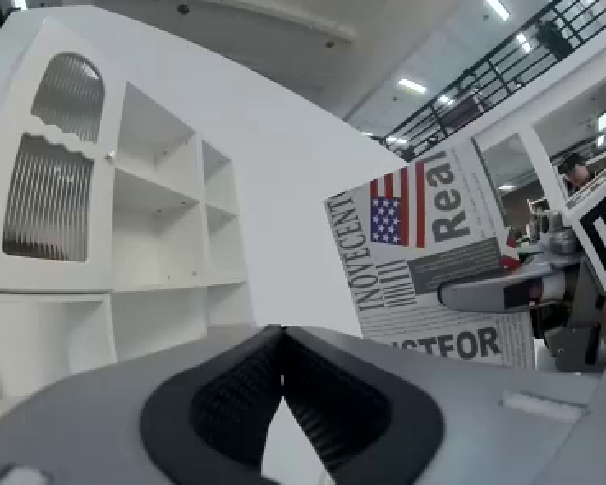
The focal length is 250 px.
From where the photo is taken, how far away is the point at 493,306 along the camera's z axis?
19.1 cm

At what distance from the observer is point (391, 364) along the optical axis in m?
0.080

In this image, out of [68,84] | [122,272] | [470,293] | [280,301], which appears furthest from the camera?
[280,301]

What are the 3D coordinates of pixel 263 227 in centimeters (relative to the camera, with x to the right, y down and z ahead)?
(-20.8, -7.7, 129.9)

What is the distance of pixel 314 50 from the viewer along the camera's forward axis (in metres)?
4.097

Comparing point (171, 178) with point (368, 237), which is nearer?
point (368, 237)

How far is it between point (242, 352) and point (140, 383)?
36mm

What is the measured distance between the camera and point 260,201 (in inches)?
53.17

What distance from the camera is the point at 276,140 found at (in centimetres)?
162.2

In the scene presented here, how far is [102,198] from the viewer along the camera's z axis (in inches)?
18.12

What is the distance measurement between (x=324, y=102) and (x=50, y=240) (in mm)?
6170

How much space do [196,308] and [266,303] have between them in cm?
34.5

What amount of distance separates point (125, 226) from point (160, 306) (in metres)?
0.392

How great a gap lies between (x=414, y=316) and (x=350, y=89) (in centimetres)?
572.9

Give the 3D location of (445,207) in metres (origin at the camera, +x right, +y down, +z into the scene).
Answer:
(0.139, -0.030, 0.226)

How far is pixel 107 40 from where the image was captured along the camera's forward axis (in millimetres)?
1076

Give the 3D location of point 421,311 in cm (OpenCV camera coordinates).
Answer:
(12.3, 7.3, 24.9)

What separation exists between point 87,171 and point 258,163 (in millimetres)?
1090

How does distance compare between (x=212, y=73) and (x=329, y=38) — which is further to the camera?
(x=329, y=38)

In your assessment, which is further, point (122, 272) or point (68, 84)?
point (122, 272)

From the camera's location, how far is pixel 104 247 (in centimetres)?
45.4

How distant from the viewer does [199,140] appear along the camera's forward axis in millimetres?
937

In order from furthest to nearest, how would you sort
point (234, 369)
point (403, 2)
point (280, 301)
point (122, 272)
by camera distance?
1. point (403, 2)
2. point (280, 301)
3. point (122, 272)
4. point (234, 369)
